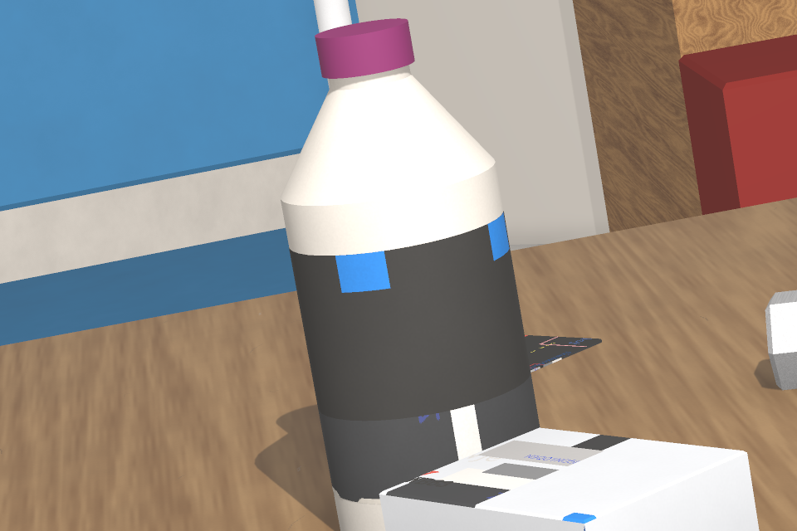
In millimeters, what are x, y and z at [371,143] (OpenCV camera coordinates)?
(-8, -38, 993)

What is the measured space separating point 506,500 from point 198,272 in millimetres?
1600

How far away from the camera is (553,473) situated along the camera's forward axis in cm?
95.9

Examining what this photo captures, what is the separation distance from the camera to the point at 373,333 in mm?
996

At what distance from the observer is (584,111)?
4.633 meters

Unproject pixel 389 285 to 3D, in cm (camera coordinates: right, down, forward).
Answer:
(-0.3, 0.6, 99.1)

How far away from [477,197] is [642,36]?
2.794 metres

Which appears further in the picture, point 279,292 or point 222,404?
point 279,292

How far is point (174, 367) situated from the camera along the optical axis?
1327mm

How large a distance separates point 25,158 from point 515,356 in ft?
5.321

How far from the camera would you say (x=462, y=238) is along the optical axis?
99.5 cm

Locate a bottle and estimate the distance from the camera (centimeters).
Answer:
(401, 277), 99.1 centimeters

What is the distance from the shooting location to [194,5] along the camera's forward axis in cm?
259.5

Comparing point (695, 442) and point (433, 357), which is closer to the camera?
point (433, 357)

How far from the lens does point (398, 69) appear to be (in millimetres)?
1004

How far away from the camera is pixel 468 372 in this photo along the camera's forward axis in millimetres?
1000

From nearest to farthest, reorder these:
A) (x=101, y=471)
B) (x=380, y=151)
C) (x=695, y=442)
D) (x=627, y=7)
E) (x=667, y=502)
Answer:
(x=667, y=502), (x=380, y=151), (x=695, y=442), (x=101, y=471), (x=627, y=7)

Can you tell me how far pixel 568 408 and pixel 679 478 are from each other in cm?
22.0
